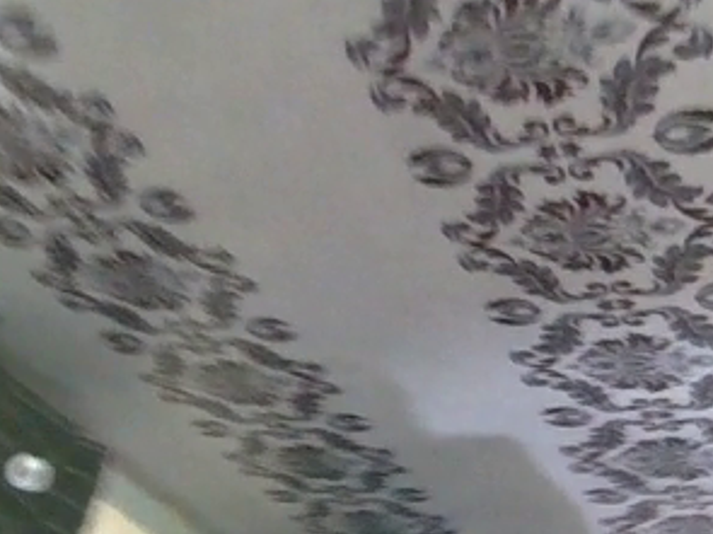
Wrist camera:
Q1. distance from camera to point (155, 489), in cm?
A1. 39.4 centimetres

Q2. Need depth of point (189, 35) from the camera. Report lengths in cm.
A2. 19.9 centimetres

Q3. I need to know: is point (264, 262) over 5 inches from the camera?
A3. Yes

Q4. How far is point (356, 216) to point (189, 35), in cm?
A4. 6.4 centimetres

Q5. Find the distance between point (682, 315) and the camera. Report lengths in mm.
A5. 246 millimetres

